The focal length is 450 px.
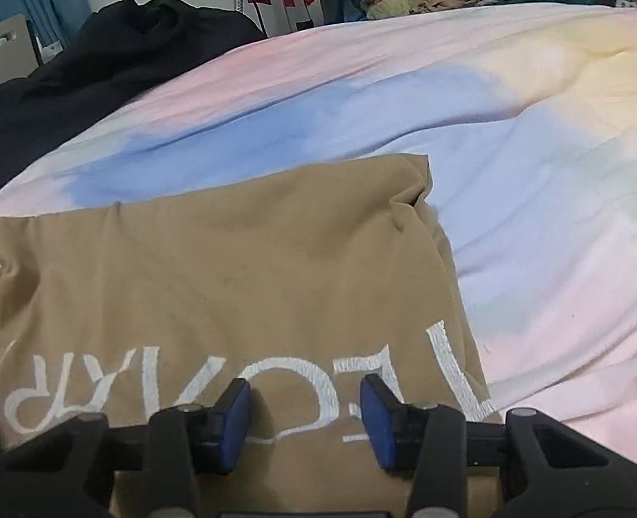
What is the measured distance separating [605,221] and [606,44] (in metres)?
0.31

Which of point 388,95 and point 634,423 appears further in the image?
point 388,95

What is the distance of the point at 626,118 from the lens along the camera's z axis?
30.1 cm

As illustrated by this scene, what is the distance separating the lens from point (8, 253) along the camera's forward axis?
198mm

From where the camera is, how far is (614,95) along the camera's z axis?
330 millimetres

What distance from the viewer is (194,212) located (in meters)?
0.21

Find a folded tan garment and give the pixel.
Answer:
[213, 283]

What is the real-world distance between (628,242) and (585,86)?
22.1 centimetres

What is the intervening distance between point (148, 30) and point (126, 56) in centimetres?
5.2

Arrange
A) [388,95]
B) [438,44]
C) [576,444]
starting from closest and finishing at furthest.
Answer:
1. [576,444]
2. [388,95]
3. [438,44]

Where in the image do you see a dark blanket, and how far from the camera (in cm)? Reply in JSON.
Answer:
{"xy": [103, 64], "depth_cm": 50.8}

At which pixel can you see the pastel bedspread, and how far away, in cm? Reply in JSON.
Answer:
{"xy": [602, 161], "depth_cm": 26.2}

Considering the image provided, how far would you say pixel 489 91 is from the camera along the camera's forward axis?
1.104 ft

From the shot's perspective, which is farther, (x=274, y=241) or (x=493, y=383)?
(x=274, y=241)

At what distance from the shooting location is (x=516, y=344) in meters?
0.18

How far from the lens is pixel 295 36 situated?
59.3cm

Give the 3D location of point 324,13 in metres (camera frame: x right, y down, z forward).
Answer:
(0.023, -0.793, 1.302)

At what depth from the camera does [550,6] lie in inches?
19.86

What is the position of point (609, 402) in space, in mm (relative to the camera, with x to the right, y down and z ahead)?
(114, 54, 142)

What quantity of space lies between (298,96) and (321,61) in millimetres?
107
